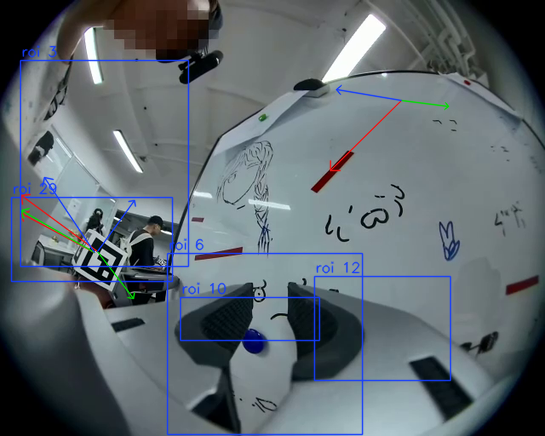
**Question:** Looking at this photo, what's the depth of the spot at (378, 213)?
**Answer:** Roughly 4.2 inches.

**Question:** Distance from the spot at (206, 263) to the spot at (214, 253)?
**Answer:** About 1.0 inches, straight-line.

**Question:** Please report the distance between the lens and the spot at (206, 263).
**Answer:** Looks like 8.1 inches.

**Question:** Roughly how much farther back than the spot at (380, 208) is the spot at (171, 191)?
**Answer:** It's 129.6 inches farther away.

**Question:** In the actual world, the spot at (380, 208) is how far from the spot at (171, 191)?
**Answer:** About 186.7 inches, straight-line.

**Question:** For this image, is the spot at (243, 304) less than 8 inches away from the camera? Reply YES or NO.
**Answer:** YES

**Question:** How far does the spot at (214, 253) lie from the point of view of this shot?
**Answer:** Roughly 8.1 inches.

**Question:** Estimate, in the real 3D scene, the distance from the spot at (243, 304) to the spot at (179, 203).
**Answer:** Best guess: 177.1 inches.

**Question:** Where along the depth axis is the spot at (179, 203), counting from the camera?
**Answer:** That's 137.2 inches.

